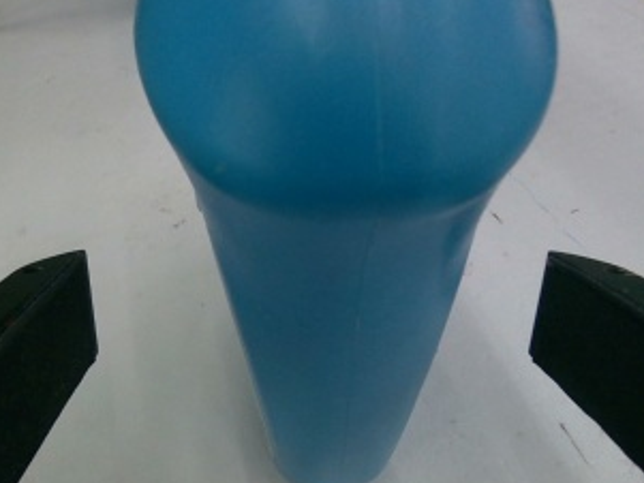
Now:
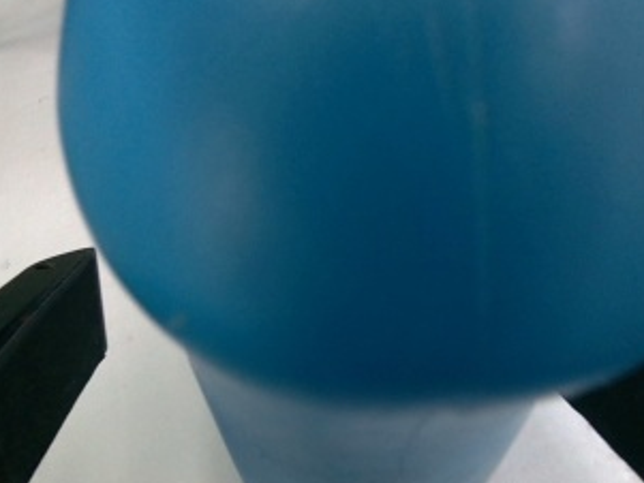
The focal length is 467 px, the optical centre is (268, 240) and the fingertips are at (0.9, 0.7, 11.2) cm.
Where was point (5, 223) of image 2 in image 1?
[20, 194]
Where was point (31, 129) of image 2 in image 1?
[39, 108]
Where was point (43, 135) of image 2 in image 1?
[53, 113]
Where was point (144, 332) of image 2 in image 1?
[151, 290]
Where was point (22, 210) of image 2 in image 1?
[36, 182]
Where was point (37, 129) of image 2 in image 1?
[46, 108]
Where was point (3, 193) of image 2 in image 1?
[17, 167]
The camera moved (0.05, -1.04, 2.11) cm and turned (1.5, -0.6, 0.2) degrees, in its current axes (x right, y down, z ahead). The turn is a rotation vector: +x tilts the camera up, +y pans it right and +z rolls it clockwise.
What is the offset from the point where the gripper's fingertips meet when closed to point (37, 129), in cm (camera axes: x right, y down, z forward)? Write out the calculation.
Match in image 1: (46, 108)
Lens distortion: small
With the camera's turn undone = (46, 108) rotated by (-1.5, 0.6, -0.2) degrees = (53, 122)
Parallax in x = 53 - 37 = 16 px
Pixels from centre = 53 - 268 = -215 px
Depth = (focal length * move right - pixels from centre * move ahead) / parallax = (467 * 0.05 - (-215) * 2.11) / 16 = (23.35 - (-453.65)) / 16 = 477 / 16 = 29.8 cm
Right of the camera: about -14.9 cm
Down from the camera: about -7.2 cm
Offset = (right, down, depth) - fingertips = (-14.9, -7.2, 29.8) - (0.9, 0.7, 11.2) = (-15.8, -7.9, 18.6) cm
If I closed now, would that point be between the fingertips? no
